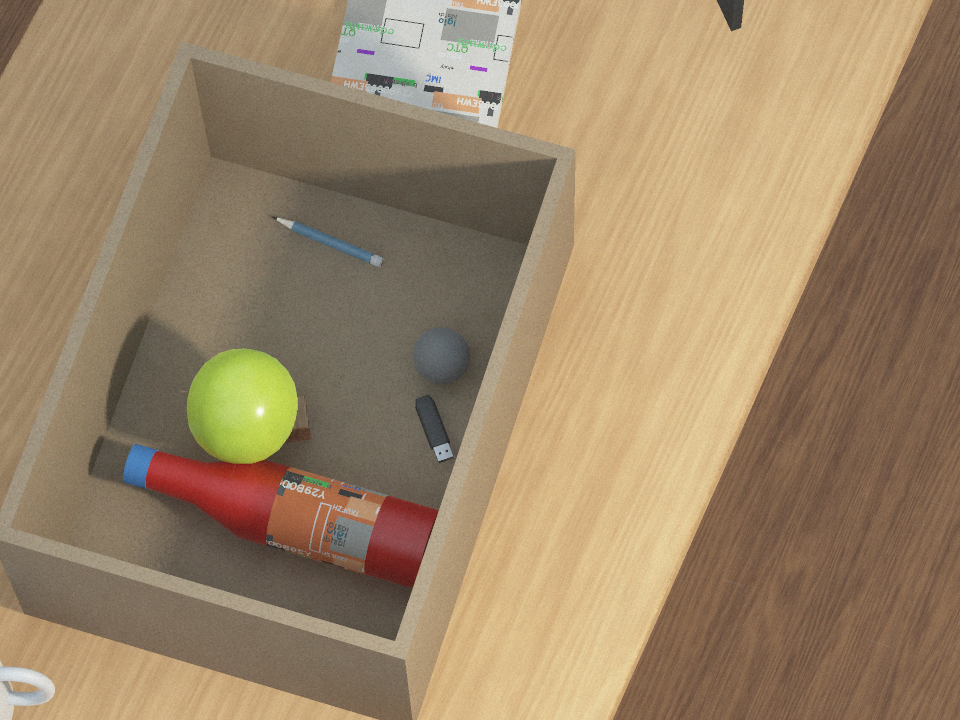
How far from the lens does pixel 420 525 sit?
2.508 meters

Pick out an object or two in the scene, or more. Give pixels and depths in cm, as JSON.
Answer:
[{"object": "bottle", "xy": [296, 511], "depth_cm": 251.4}, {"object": "ball", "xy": [441, 355], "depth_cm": 257.8}]

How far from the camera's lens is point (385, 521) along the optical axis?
98.79 inches

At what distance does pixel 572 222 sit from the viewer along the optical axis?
8.551ft

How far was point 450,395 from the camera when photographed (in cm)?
261.0

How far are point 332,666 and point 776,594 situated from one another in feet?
3.739

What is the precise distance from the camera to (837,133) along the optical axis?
2690 millimetres

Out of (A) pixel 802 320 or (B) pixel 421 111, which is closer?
(B) pixel 421 111

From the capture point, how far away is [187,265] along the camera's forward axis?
2.654 metres

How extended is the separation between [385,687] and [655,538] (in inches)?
10.05

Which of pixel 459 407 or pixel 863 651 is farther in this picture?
pixel 863 651

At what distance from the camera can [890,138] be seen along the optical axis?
145.04 inches

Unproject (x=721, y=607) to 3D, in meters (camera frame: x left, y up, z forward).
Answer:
(-0.242, -0.248, 3.491)

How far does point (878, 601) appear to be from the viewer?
3490 mm

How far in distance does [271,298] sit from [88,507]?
0.213 meters

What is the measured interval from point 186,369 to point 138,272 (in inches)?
3.88

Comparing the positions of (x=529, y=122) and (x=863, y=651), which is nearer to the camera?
(x=529, y=122)

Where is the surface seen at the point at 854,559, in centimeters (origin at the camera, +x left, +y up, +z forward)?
(-37.7, -20.1, 350.7)
